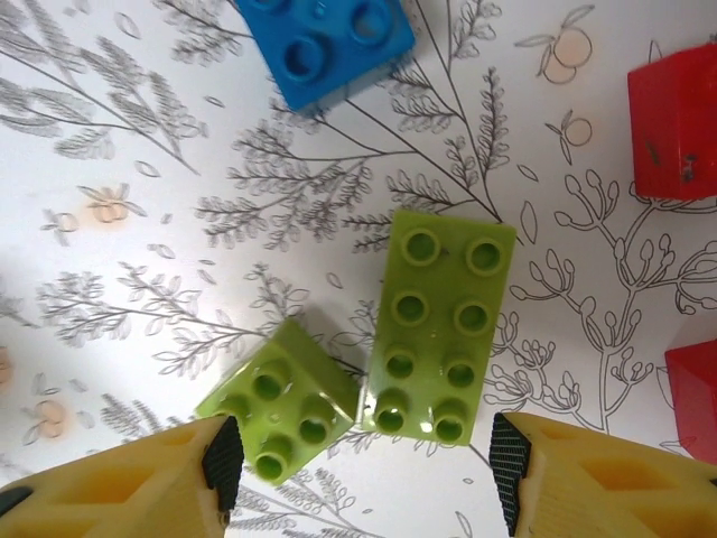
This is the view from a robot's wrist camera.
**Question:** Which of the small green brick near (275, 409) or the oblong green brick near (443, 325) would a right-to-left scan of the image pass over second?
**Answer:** the small green brick

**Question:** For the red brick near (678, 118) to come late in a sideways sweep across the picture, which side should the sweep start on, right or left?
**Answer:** left

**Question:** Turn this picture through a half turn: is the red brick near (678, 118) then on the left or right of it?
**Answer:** left

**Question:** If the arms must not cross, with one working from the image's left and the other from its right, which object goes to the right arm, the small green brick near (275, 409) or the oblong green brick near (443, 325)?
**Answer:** the oblong green brick

